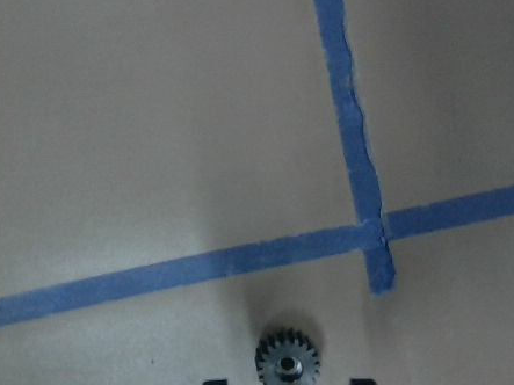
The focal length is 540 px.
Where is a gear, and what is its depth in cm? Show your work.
Location: (288, 363)
Edges: (256, 368), (318, 356)
Span in the image = √((318 - 256)² + (368 - 356)²) = 63 px
True span ≈ 2.2 cm
Distance from the camera = focal length × true span / span in the image = 540 × 2.2 / 63 = 18.9 cm
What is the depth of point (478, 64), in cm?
18.6
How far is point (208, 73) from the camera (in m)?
0.19
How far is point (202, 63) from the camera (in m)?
0.19
